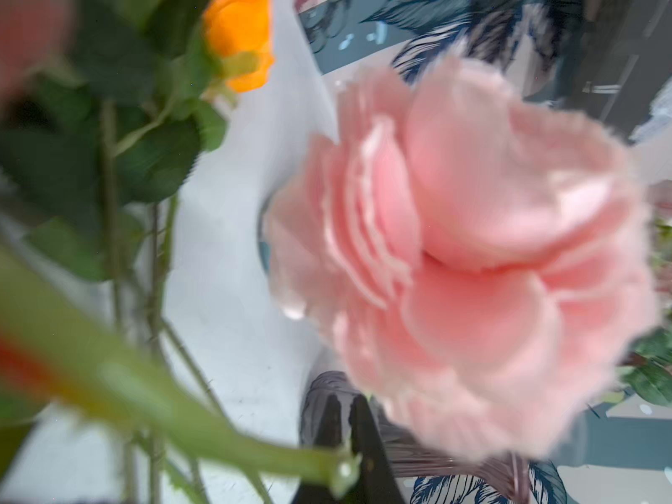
The camera is separated from the surface at (205, 257) by 20.6 cm.
The distance between the camera and the surface at (108, 198) comes out to 12.5 cm.
Ranking the surface at (601, 452) and the surface at (283, 404) by depth, the farther comes out as the surface at (601, 452).
The distance between the camera and the surface at (667, 324) comes out to 23.9 cm.
